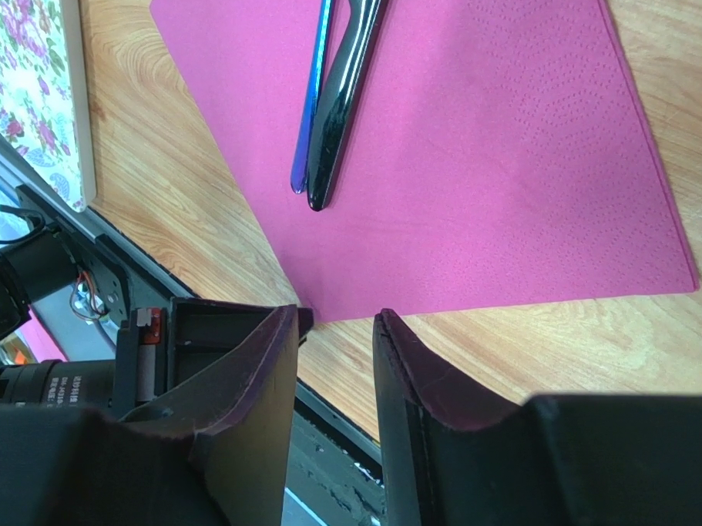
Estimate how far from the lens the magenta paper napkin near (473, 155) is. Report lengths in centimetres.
18.7
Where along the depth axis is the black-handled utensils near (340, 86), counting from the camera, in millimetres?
202
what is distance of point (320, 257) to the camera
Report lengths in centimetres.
27.2
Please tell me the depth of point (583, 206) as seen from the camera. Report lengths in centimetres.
17.2
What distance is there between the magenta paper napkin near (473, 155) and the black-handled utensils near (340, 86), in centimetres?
6.1
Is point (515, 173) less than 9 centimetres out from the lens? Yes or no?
no
